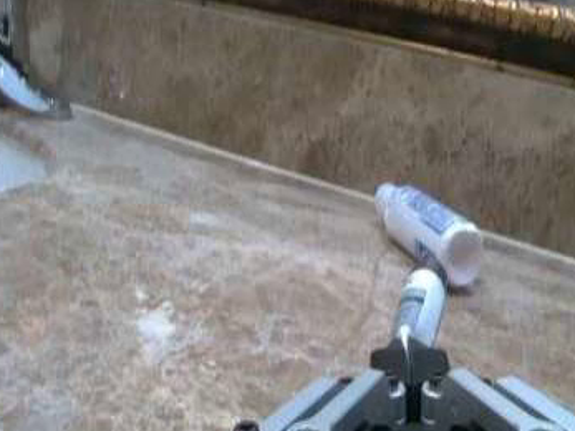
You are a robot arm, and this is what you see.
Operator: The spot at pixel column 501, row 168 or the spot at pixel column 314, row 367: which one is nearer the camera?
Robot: The spot at pixel column 314, row 367
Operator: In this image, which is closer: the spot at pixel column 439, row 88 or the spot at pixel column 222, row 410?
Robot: The spot at pixel column 222, row 410
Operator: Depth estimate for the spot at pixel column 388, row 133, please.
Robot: 0.559 metres
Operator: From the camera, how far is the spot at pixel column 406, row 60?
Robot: 0.542 metres
